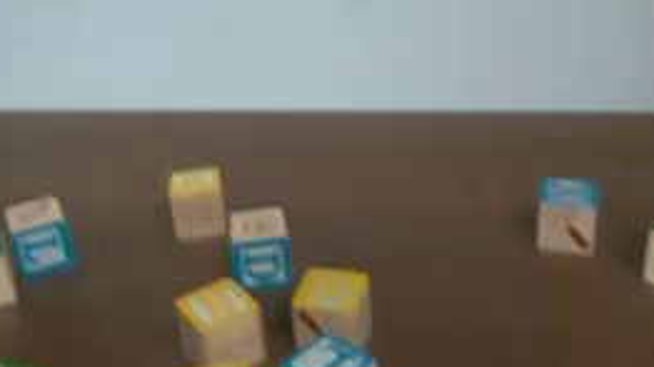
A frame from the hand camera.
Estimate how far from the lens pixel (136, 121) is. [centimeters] 66.2
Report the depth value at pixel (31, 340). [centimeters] 41.8
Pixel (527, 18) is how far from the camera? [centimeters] 58.9
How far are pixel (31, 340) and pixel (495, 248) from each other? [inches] 10.1
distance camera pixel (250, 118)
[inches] 25.4
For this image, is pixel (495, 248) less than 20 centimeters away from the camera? No
